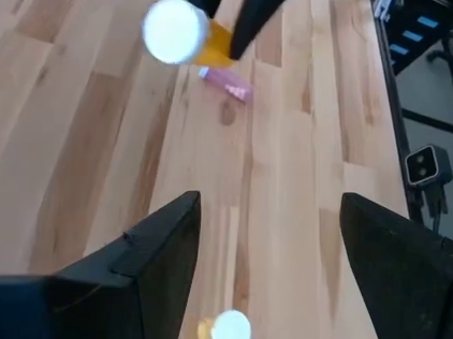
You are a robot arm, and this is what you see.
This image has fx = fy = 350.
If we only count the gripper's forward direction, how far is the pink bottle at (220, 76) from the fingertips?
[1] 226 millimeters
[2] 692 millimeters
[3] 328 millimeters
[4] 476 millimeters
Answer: 3
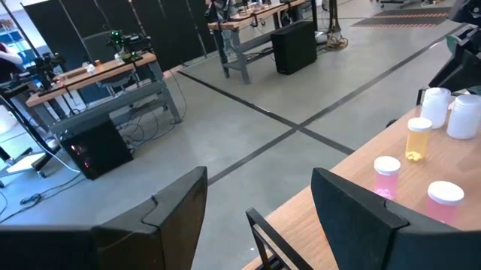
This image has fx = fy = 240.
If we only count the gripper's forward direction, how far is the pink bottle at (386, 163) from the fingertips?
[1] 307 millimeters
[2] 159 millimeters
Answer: 2
